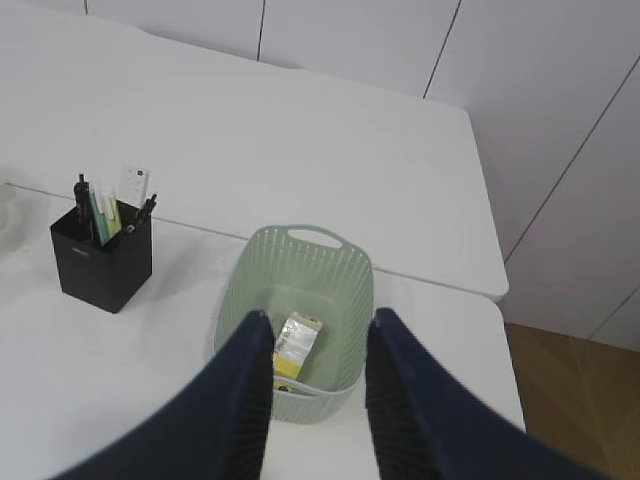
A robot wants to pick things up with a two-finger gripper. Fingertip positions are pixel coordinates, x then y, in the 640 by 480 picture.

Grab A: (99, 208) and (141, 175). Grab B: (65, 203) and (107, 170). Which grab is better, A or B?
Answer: A

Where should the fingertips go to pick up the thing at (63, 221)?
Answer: [[68, 191], [155, 191]]

